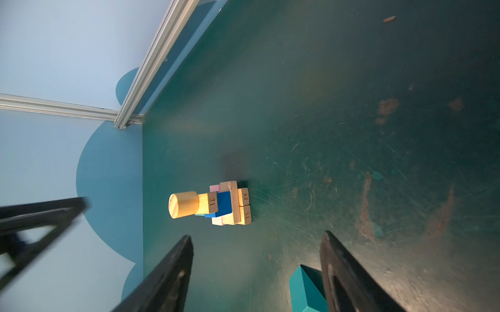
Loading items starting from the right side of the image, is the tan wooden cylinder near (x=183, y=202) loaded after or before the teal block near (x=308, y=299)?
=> after
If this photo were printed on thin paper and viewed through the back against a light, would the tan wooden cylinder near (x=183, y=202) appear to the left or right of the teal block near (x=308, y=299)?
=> right
